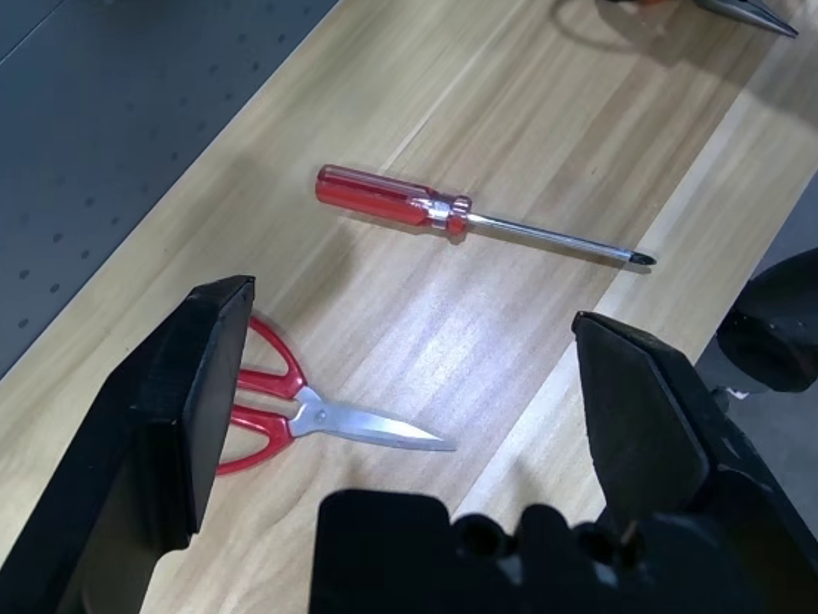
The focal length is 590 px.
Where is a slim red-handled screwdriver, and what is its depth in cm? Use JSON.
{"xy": [403, 201], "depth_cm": 31.4}
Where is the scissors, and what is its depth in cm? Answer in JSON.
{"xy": [317, 416], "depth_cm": 30.1}
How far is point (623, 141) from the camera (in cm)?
31.6
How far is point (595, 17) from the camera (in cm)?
34.3
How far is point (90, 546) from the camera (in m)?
0.065
